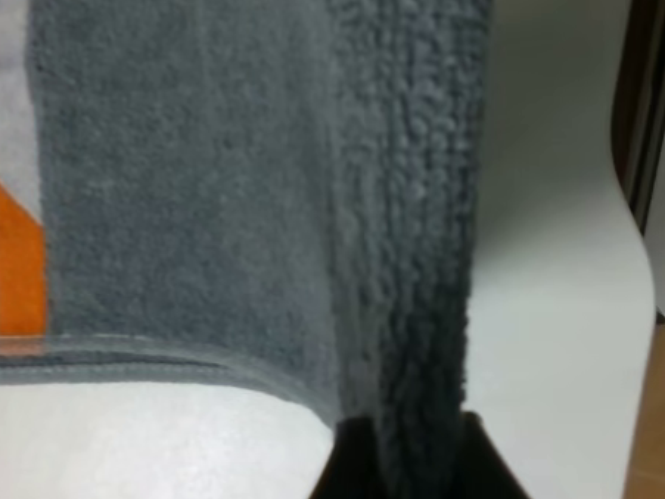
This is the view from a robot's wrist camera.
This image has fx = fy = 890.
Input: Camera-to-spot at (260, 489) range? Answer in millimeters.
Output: 269 mm
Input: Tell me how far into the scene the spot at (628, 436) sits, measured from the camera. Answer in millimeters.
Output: 262 mm
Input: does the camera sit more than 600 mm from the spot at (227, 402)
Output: No
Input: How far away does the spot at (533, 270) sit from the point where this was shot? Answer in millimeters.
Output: 258 mm
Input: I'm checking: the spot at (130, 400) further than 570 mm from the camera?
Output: No
